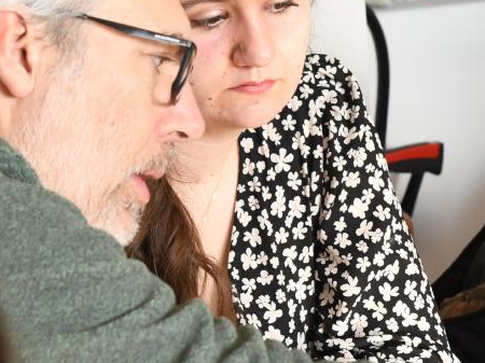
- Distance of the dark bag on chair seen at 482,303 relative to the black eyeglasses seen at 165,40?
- 94 centimeters.
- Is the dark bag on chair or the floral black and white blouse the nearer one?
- The floral black and white blouse.
